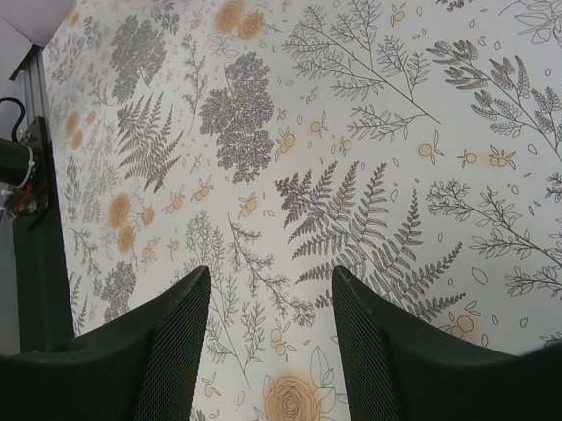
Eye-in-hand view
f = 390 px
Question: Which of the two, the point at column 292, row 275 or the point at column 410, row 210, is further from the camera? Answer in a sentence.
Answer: Comparing the point at column 292, row 275 with the point at column 410, row 210, the object at greater depth is the point at column 292, row 275.

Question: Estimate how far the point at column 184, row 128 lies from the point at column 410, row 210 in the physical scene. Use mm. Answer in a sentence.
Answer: The point at column 184, row 128 lies at a distance from the point at column 410, row 210 of about 250 mm.

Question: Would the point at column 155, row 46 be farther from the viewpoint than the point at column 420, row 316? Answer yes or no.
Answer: Yes

